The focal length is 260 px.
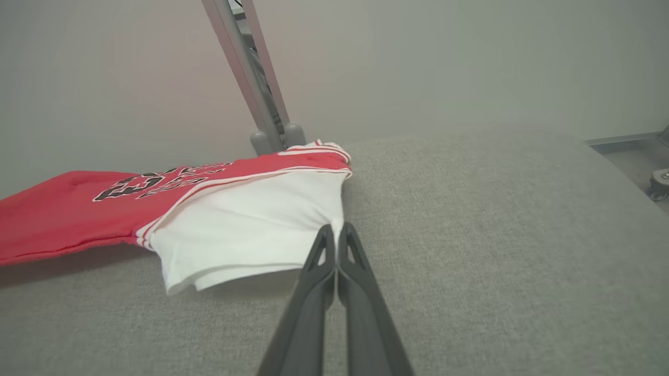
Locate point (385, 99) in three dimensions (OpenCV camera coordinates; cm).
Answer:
(11.0, -18.4, 54.7)

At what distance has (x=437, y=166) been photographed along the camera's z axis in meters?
0.271

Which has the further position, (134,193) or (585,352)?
(134,193)

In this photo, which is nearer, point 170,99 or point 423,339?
point 423,339

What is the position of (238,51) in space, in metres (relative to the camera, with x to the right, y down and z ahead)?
(-0.170, -0.240, 0.458)

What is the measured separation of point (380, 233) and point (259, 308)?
0.355ft

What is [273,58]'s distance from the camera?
473mm

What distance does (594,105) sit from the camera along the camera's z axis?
1.913 ft

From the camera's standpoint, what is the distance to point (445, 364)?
0.482 feet

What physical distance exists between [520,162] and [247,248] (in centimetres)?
27.3

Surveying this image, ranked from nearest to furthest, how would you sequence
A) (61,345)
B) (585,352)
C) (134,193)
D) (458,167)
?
1. (585,352)
2. (61,345)
3. (134,193)
4. (458,167)

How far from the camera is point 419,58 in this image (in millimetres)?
489

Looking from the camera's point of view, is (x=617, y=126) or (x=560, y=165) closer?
(x=560, y=165)

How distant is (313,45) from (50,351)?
1.636 ft

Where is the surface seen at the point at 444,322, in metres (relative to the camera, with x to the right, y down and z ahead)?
(0.071, 0.087, 0.163)

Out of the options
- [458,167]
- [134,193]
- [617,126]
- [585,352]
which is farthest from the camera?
[617,126]

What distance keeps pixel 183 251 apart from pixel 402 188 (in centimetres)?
18.9

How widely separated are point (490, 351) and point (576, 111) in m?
0.713

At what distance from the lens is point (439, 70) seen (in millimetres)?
507

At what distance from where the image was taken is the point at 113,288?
0.194m

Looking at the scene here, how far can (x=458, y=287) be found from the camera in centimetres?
17.8

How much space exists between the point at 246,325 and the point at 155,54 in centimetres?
49.5

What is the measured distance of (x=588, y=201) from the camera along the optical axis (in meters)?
0.217
